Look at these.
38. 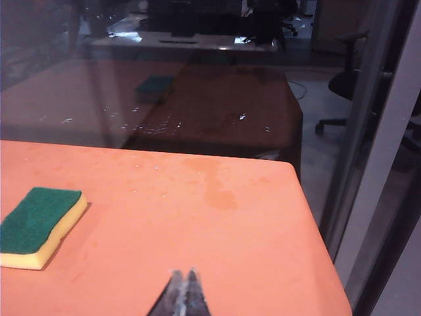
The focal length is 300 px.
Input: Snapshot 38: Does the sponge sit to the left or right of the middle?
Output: Left
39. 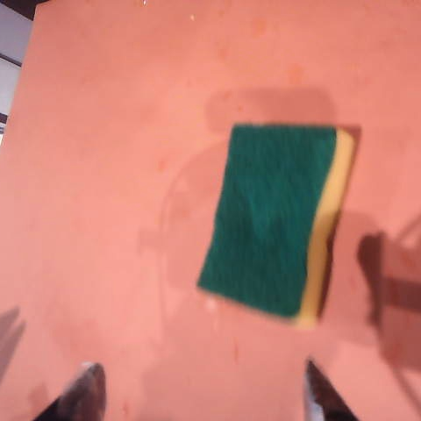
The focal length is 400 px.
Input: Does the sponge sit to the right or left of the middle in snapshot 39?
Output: Right
